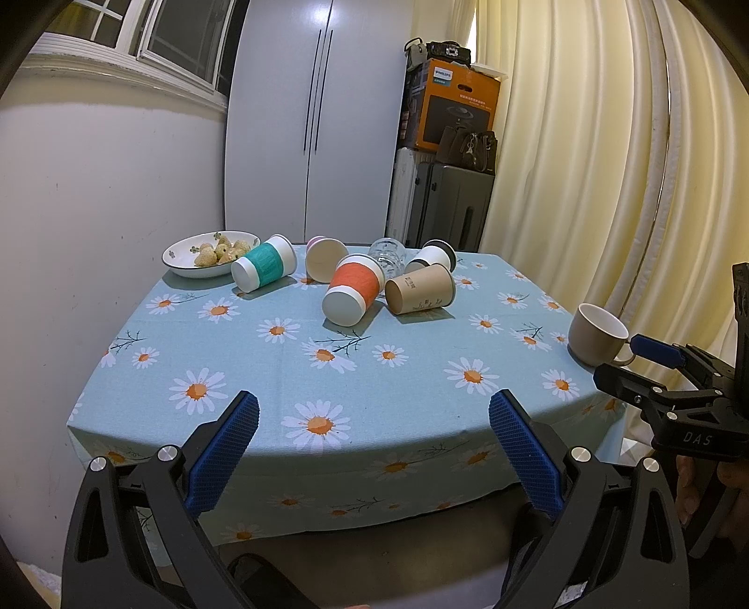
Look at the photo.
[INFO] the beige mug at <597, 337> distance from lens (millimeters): 326
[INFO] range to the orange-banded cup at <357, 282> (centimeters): 37.3
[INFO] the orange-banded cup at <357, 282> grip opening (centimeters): 6.4
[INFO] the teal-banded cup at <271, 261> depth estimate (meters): 0.423
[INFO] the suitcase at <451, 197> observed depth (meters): 1.256
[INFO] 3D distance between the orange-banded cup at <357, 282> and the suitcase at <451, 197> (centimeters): 108.4
